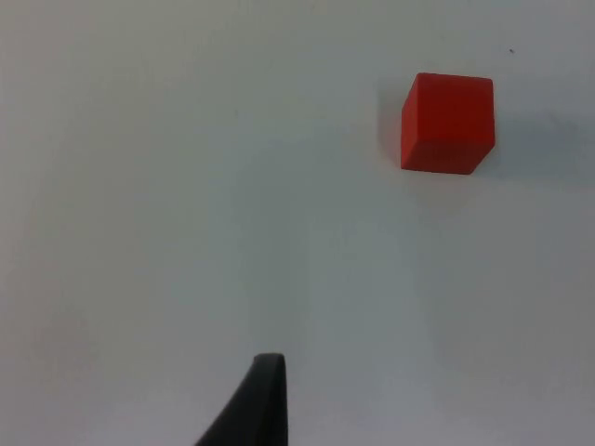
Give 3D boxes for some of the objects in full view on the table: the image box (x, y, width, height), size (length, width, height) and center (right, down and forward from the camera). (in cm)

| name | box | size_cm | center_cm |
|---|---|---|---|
| red cube | [401, 73, 95, 101] | [5.0, 4.8, 4.9] | [9.5, -6.2, 37.9] |

